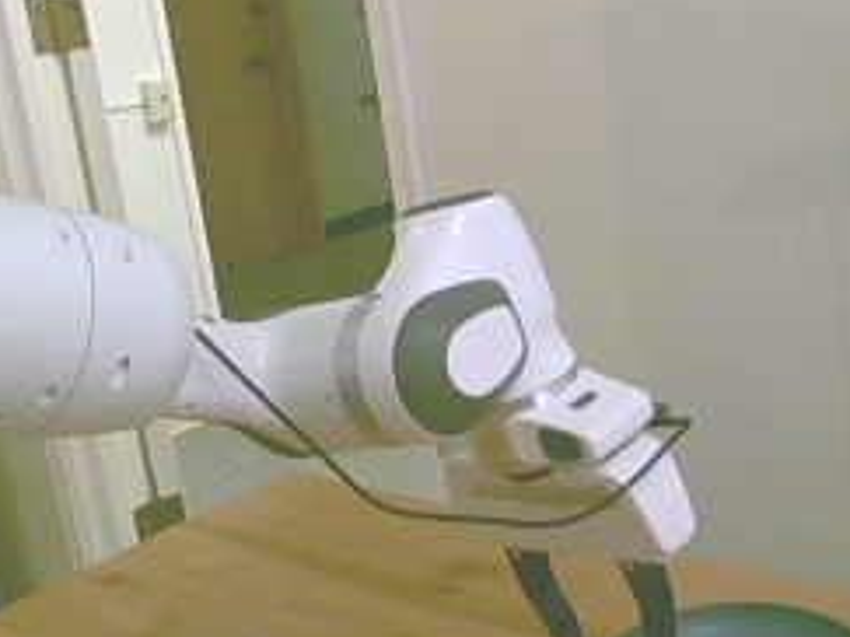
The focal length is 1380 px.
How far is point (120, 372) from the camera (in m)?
0.61
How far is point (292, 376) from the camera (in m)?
0.83
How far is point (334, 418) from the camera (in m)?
0.82
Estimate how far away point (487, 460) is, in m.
0.90
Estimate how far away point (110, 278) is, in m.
0.61
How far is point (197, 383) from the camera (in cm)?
79.2
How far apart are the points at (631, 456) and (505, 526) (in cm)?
14.5
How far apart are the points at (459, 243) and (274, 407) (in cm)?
15.1
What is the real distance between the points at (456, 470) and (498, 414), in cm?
11.3
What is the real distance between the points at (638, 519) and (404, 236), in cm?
22.7
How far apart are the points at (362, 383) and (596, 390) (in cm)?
16.9
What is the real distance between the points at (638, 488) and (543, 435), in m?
0.07
